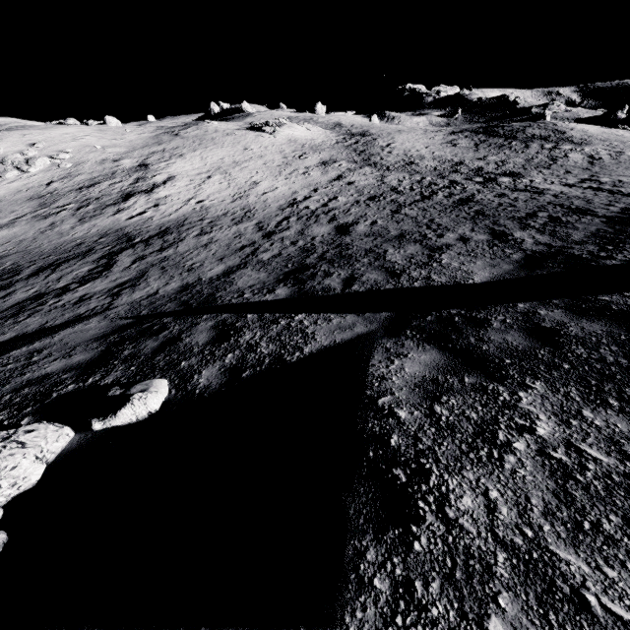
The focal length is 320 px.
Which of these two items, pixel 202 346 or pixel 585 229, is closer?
pixel 202 346

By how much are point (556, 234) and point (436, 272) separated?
4260mm

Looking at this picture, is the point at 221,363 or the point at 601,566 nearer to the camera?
the point at 601,566

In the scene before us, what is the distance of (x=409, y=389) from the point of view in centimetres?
321

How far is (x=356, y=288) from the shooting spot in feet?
22.8

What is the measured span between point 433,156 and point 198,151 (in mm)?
21493

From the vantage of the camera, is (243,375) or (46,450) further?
(243,375)

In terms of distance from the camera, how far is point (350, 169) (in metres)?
24.7

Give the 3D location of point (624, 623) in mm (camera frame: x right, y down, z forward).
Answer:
(1254, 1250, 1276)

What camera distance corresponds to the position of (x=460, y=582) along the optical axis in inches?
57.7

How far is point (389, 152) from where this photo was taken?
30.0m

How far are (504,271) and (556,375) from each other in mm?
4213

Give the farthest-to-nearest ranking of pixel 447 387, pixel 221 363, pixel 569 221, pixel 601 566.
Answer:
pixel 569 221 > pixel 221 363 > pixel 447 387 > pixel 601 566

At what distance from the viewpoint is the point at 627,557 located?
4.98ft

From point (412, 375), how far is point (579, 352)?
1880 mm

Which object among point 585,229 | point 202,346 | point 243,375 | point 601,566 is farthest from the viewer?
point 585,229

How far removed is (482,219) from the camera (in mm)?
11062

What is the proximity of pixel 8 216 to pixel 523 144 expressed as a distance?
38.4 m

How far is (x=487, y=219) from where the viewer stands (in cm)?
1098

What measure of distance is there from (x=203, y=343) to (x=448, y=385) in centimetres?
403

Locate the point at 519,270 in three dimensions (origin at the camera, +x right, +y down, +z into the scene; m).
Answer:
(4.34, -0.95, 6.69)

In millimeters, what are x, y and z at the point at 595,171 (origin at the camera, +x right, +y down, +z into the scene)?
(16128, -8248, 18141)

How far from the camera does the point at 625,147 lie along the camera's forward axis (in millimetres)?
23703
